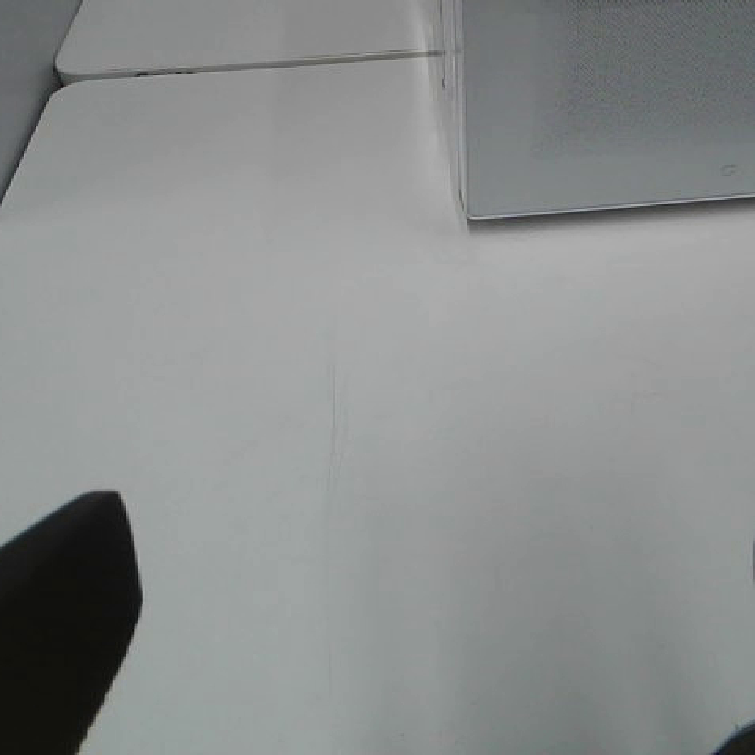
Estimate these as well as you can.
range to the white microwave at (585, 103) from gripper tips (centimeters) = 41.4
